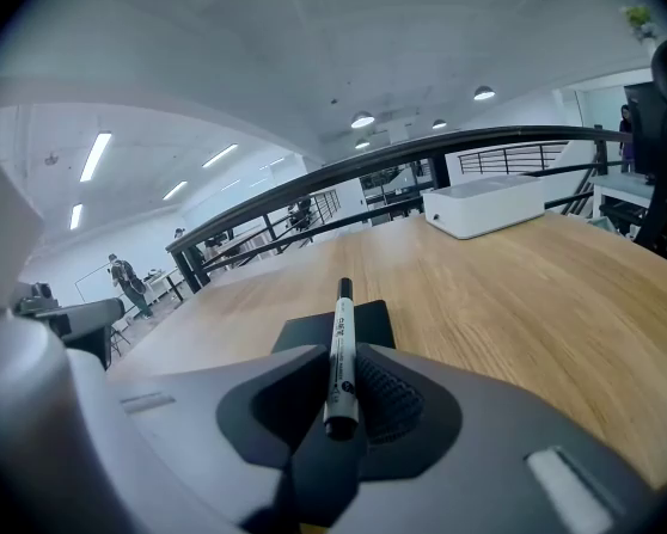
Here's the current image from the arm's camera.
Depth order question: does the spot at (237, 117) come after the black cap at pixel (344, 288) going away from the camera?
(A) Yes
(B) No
A
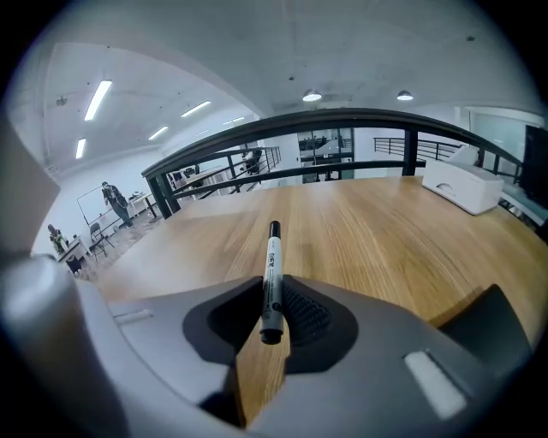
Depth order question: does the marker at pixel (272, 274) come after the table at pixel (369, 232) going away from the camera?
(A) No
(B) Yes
A
